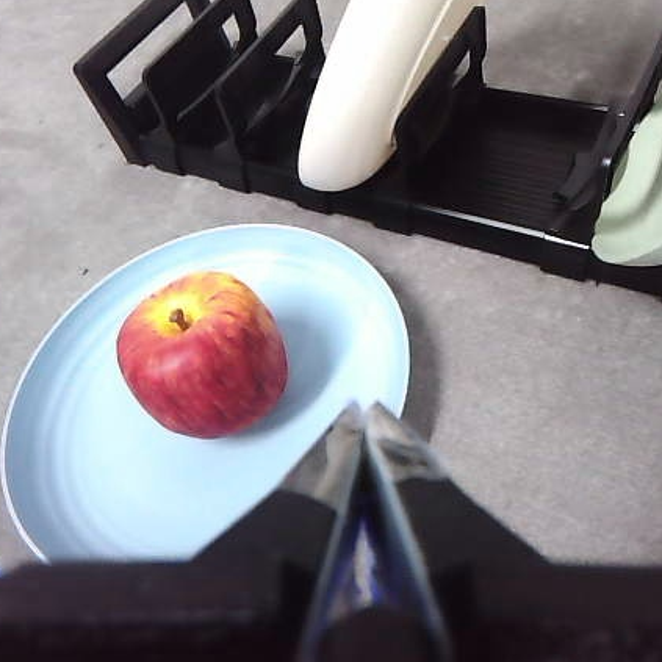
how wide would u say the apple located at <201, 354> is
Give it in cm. 6.8 centimeters.
